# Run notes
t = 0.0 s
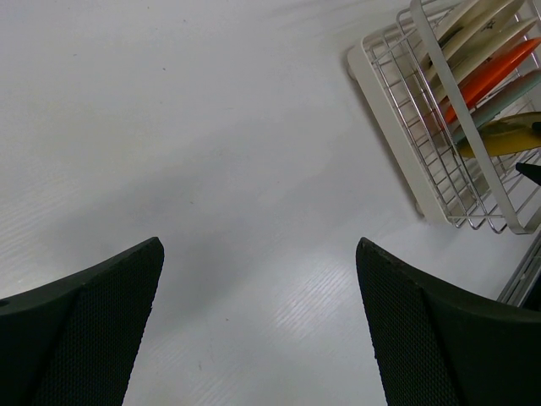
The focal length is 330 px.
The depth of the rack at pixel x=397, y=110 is 18 inches.
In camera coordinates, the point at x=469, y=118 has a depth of 14 inches.
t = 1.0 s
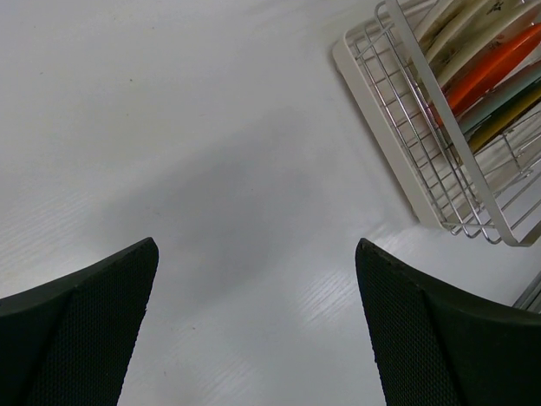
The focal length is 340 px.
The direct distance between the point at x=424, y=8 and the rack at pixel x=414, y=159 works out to 8 inches.
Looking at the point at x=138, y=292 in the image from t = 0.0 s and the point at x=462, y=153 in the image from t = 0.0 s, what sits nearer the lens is the point at x=138, y=292 in the image from t = 0.0 s.
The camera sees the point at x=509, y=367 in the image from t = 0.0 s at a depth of 2 inches.
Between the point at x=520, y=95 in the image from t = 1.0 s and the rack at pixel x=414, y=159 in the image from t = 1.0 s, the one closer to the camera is the point at x=520, y=95 in the image from t = 1.0 s.
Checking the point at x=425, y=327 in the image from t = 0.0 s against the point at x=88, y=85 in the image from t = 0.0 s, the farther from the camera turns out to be the point at x=88, y=85 in the image from t = 0.0 s.
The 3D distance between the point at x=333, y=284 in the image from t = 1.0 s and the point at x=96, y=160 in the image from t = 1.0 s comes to 12 inches.
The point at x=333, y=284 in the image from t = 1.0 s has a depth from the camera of 17 inches.
